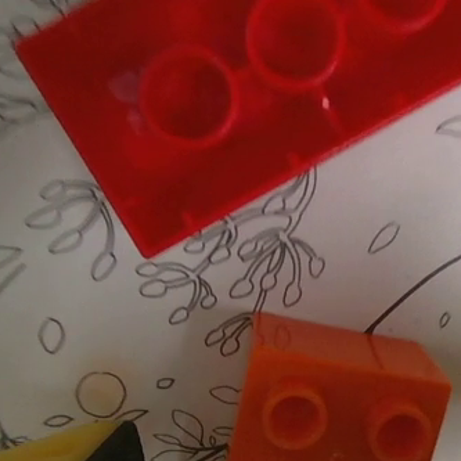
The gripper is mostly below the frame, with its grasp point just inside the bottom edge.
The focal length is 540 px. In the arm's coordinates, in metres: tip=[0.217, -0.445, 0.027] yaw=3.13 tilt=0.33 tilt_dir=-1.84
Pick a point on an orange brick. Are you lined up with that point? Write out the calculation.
Orange brick: at (331, 446)
Going straight down, the gripper lands at: (318, 444)
Gap right in the picture ~ 0.001 m
Gap up in the picture ~ 0.005 m
Picture right, in the arm's axes = (cos(yaw), sin(yaw)) = (cos(3.13), sin(3.13)) = (-1.000, 0.012)
Picture up, in the arm's axes = (-sin(yaw), cos(yaw)) = (-0.012, -1.000)
Move = gap right * picture right + gap up * picture up = 0.001 * (-1.000, 0.012) + 0.005 * (-0.012, -1.000) = (-0.001, -0.005) m
Target = tip + move = (0.217, -0.445) + (-0.001, -0.005) = (0.216, -0.450) m
Distance to move = sqrt((-0.001)**2 + (-0.005)**2) = 0.005 m
Lined up (within 0.02 m)? 0.005 < 0.02, so yes
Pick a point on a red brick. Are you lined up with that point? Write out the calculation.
Red brick: at (283, 68)
Going straight down, the gripper lands at: (318, 444)
Gap right in the picture ~ -0.006 m
Gap up in the picture ~ 0.060 m
Picture right, in the arm's axes = (cos(yaw), sin(yaw)) = (cos(3.13), sin(3.13)) = (-1.000, 0.012)
Picture up, in the arm's axes = (-sin(yaw), cos(yaw)) = (-0.012, -1.000)
Move = gap right * picture right + gap up * picture up = -0.006 * (-1.000, 0.012) + 0.060 * (-0.012, -1.000) = (0.005, -0.060) m
Target = tip + move = (0.217, -0.445) + (0.005, -0.060) = (0.222, -0.505) m
Distance to move = sqrt(0.005**2 + (-0.060)**2) = 0.060 m
Lined up (within 0.02 m)? 0.060 >= 0.02, so no
